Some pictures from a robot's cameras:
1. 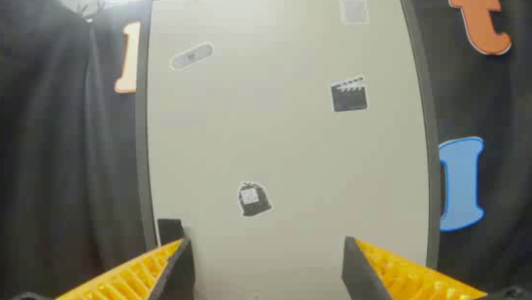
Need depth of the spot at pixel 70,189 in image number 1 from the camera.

94.3 cm

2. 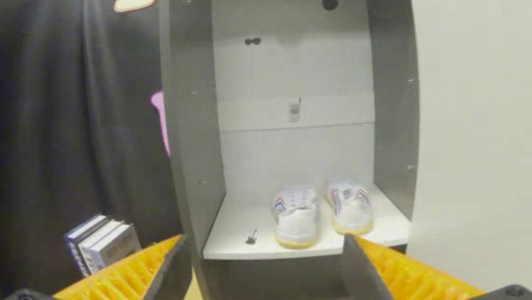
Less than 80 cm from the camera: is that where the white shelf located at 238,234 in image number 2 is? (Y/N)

Y

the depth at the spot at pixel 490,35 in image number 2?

24.0 cm

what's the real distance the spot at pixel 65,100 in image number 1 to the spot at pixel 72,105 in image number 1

3.6 cm

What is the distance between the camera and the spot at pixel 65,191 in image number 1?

92.3 cm

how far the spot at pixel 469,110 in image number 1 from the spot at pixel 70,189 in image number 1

133.2 cm

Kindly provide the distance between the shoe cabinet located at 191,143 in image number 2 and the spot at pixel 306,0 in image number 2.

43.2 cm

